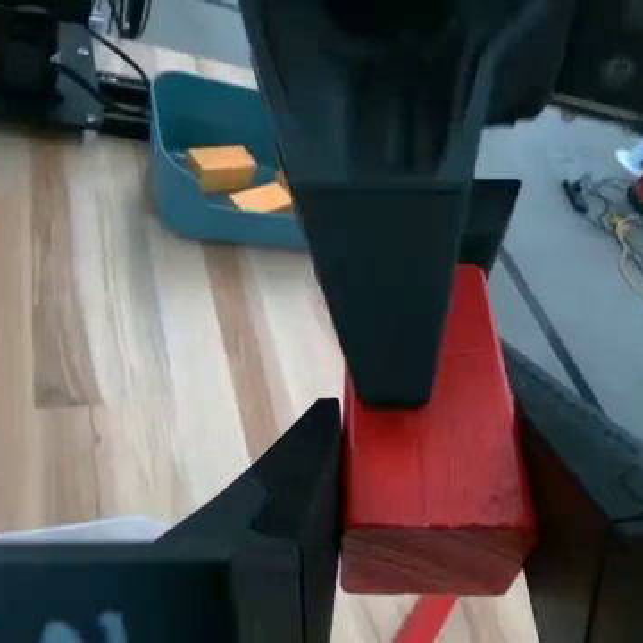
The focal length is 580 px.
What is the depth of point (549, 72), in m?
0.112
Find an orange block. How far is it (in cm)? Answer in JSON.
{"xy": [222, 167], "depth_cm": 53.5}
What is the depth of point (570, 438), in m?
0.084
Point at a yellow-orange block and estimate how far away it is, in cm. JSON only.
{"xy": [261, 199], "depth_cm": 53.7}
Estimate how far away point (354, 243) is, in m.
0.100
